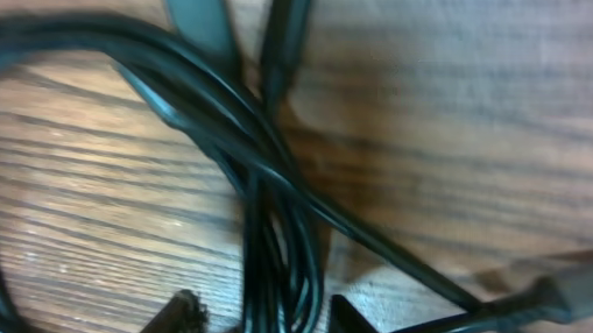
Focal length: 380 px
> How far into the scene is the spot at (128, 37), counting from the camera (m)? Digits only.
0.10
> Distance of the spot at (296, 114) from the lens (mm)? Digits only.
100
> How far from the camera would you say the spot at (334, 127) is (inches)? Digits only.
4
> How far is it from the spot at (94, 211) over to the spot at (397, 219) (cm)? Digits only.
9
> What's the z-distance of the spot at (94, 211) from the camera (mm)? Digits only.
116
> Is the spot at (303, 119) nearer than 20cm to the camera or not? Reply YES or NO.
YES
